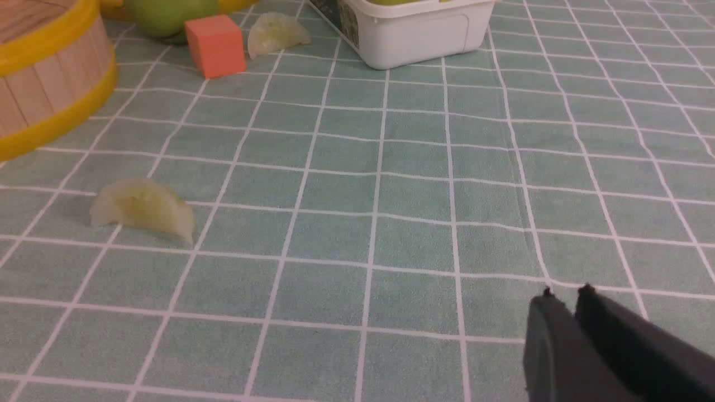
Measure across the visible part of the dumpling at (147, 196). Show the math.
Physical span ≈ 3.0 cm
Endpoints: (141, 228), (151, 179)
Span in the image = sqrt((151 - 141)^2 + (228 - 179)^2) = 50 px
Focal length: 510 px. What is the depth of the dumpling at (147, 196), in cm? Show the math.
Depth = focal length * physical span / span in the image = 510 * 3.0 / 50 = 30.6 cm
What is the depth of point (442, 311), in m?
0.264
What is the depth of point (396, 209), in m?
0.319
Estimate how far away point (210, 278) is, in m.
0.273
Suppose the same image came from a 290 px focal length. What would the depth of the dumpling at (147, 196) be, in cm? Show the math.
Depth = focal length * physical span / span in the image = 290 * 3.0 / 50 = 17.4 cm
